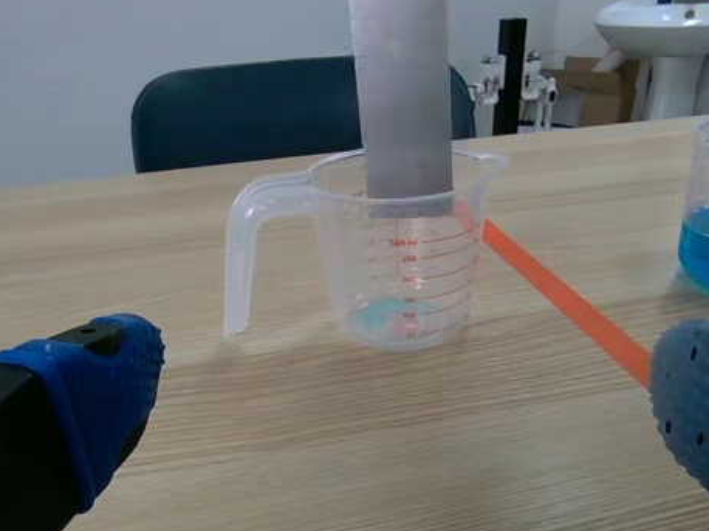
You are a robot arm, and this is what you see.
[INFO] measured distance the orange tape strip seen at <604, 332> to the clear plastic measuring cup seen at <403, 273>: 12.3 cm
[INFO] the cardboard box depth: 176.1 cm
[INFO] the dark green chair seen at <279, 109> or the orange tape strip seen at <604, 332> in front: The orange tape strip
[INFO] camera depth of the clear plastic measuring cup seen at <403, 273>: 29.7 cm
